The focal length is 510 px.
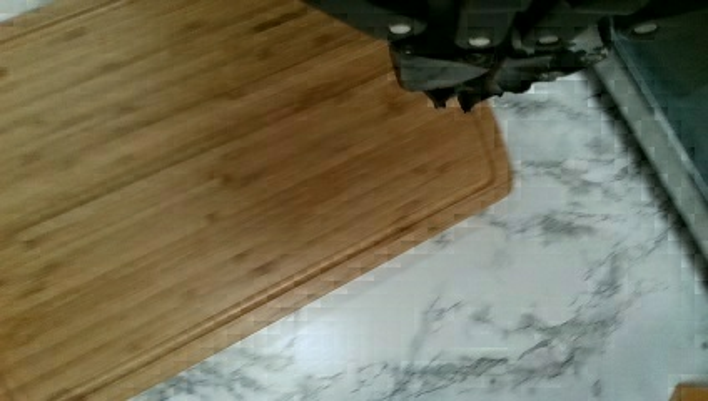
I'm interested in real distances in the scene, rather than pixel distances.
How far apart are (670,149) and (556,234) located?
4.30 inches

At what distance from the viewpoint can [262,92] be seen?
40.3 centimetres

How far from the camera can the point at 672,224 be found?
1.463ft

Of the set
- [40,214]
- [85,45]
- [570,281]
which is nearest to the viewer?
[40,214]

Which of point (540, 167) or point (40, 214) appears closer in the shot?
point (40, 214)

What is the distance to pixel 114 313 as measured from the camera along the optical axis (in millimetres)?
357

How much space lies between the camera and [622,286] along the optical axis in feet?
1.407

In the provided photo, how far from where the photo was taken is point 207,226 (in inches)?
14.83

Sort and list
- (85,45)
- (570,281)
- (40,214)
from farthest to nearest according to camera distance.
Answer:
(570,281), (85,45), (40,214)

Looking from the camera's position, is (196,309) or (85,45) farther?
(85,45)

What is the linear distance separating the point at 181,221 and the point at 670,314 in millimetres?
401

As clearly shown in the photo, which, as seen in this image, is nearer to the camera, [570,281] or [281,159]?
[281,159]

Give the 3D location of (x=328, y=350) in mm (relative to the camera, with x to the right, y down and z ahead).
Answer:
(-25, 115, 383)

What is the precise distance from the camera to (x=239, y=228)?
0.379 meters

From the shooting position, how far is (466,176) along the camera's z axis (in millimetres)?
412

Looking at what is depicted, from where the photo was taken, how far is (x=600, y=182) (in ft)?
1.460

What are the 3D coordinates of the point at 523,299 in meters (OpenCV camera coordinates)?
(0.129, 0.084, 0.414)

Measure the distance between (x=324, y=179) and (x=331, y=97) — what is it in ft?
0.221

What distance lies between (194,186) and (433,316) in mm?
207

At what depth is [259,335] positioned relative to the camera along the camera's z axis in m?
0.378

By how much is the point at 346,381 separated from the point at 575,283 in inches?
7.94

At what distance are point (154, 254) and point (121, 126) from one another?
0.100 m

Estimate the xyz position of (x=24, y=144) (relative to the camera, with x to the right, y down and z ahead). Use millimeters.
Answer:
(-244, -36, 373)
